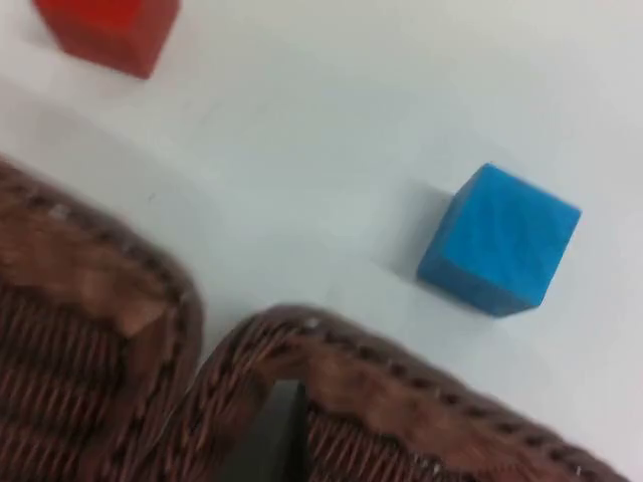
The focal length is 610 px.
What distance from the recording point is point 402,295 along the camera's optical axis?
309 mm

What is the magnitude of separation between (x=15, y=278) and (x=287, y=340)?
0.132m

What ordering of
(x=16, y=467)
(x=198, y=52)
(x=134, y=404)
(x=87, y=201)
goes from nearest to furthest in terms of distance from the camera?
1. (x=134, y=404)
2. (x=16, y=467)
3. (x=87, y=201)
4. (x=198, y=52)

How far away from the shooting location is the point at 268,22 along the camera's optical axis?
0.336 m

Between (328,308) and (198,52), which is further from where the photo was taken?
(198,52)

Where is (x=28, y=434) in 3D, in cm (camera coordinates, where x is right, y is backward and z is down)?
(-12.9, -27.1, 7.9)

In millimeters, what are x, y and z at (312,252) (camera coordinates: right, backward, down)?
(-6, -311, 0)

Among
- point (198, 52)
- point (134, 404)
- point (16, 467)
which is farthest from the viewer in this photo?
point (198, 52)

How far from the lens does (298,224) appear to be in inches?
12.34

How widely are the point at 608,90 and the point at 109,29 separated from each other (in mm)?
259

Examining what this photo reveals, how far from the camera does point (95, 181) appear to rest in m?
0.312

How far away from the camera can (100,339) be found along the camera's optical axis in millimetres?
280

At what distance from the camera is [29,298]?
281 mm

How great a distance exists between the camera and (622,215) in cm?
32.5

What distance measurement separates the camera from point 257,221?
312 millimetres

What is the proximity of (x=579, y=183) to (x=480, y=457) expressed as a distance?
15.9 centimetres

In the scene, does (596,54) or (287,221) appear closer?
(287,221)

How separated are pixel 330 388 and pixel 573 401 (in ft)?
0.421

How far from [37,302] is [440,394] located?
182mm

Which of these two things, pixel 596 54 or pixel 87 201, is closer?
pixel 87 201

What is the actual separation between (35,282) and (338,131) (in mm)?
163

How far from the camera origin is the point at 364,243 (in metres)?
0.313

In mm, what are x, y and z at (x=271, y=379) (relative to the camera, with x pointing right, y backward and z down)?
(-21, -246, 51)
